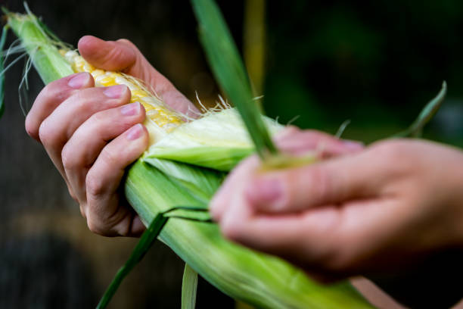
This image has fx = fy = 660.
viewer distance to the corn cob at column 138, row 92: 0.41 m.
